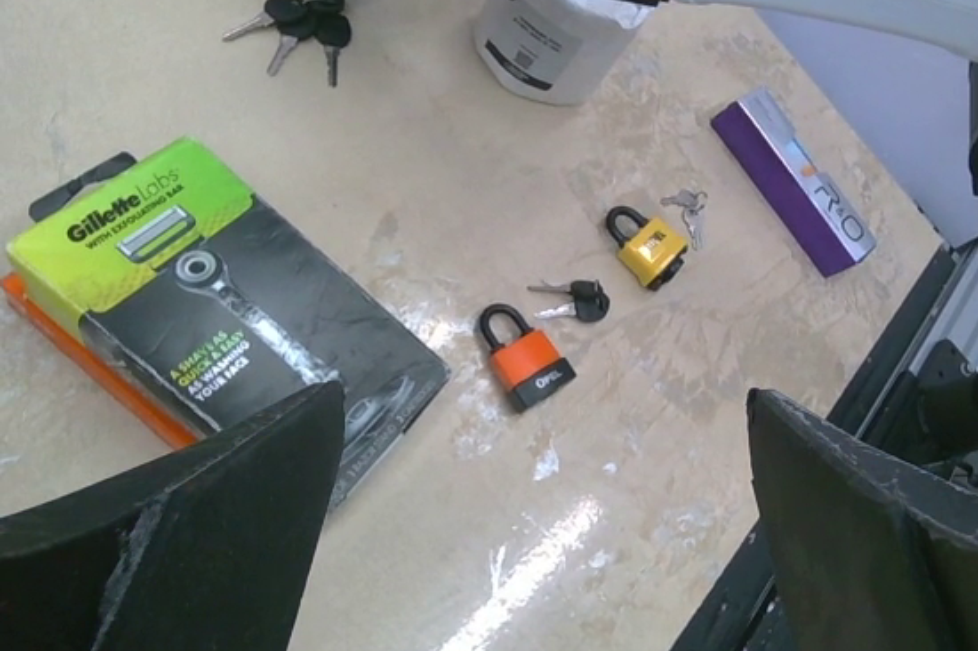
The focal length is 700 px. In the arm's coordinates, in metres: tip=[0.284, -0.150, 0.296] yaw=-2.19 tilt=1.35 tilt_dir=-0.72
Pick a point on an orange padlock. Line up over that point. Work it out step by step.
Orange padlock: pixel (530, 369)
Where the gripper would land: (339, 551)
Error right in the picture ≈ 0.100 m
Error up in the picture ≈ 0.114 m
Picture right, in the arm's axes = (cos(yaw), sin(yaw)) = (cos(-2.19), sin(-2.19)) = (-0.580, -0.814)
Picture up, in the arm's axes = (-sin(yaw), cos(yaw)) = (0.814, -0.580)
Move = error right × picture right + error up × picture up = 0.100 × (-0.580, -0.814) + 0.114 × (0.814, -0.580) = (0.035, -0.148) m
New position = tip + move = (0.284, -0.150) + (0.035, -0.148) = (0.319, -0.298) m
Length of the move = √(0.035² + (-0.148)²) = 0.152 m
Lined up already (within 0.02 m)? 0.152 ≥ 0.02, so no
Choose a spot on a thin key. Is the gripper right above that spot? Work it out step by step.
Thin key: pixel (297, 31)
Where the gripper would land: (339, 551)
Error right in the picture ≈ -0.082 m
Error up in the picture ≈ 0.339 m
Picture right, in the arm's axes = (cos(yaw), sin(yaw)) = (cos(-2.19), sin(-2.19)) = (-0.580, -0.814)
Picture up, in the arm's axes = (-sin(yaw), cos(yaw)) = (0.814, -0.580)
Move = error right × picture right + error up × picture up = -0.082 × (-0.580, -0.814) + 0.339 × (0.814, -0.580) = (0.324, -0.130) m
New position = tip + move = (0.284, -0.150) + (0.324, -0.130) = (0.608, -0.280) m
Length of the move = √(0.324² + (-0.130)²) = 0.349 m
Lined up (within 0.02 m)? 0.349 ≥ 0.02, so no
